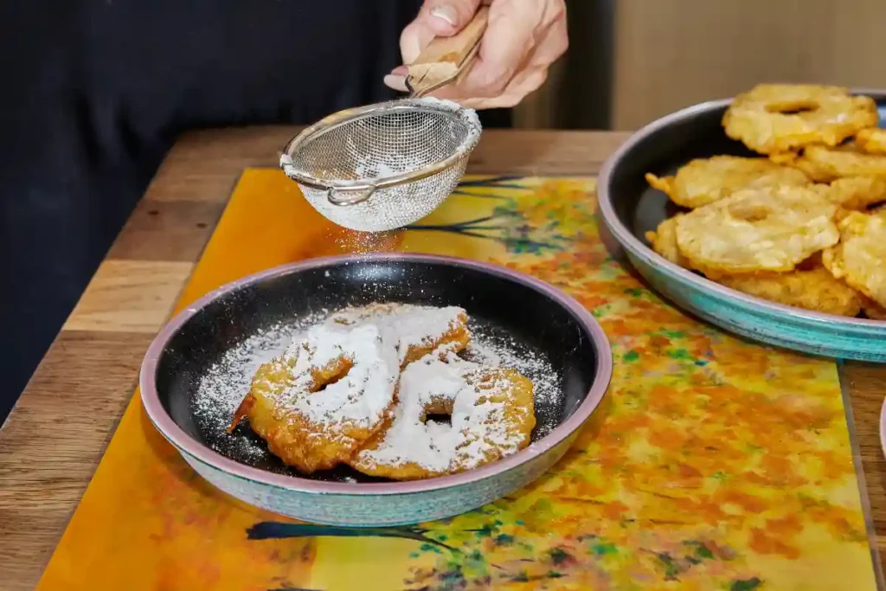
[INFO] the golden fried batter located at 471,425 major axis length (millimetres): 70
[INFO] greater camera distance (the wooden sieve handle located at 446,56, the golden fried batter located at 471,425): wooden sieve handle
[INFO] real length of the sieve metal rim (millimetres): 89
